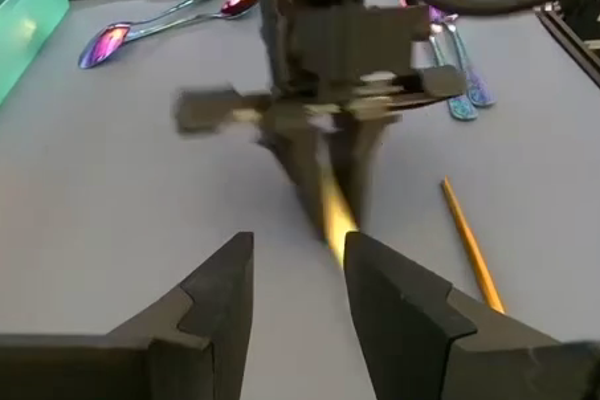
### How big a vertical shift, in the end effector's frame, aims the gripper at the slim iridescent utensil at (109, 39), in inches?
Up 1.4 in.

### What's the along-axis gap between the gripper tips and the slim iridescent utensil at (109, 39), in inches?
Approximately 14.5 in.

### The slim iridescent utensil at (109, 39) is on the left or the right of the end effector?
Left.

